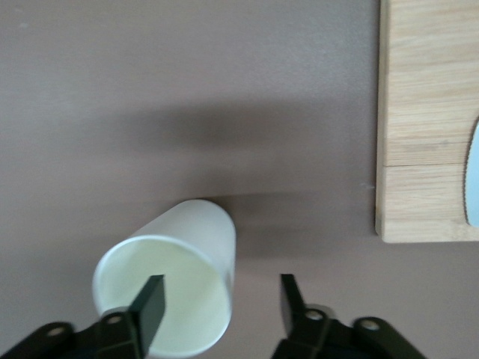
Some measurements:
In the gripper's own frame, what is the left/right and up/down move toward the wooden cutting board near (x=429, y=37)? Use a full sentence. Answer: To aim the arm at the wooden cutting board near (x=429, y=37), jog it 12.0 cm right and 14.1 cm up.
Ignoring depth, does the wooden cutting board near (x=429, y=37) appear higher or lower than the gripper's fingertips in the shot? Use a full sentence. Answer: In the shot, the wooden cutting board near (x=429, y=37) appears higher than the gripper's fingertips.
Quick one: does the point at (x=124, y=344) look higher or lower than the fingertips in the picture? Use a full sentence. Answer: The point at (x=124, y=344) is lower in the picture.
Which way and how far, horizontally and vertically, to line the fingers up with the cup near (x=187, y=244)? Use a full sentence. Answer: Pointing the fingers straight at the cup near (x=187, y=244) calls for a shift of 1.6 cm left and 3.1 cm up.
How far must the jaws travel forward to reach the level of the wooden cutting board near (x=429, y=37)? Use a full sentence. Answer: Looking down the gripper's axis, the fingertips are behind the wooden cutting board near (x=429, y=37) by 1.7 cm.
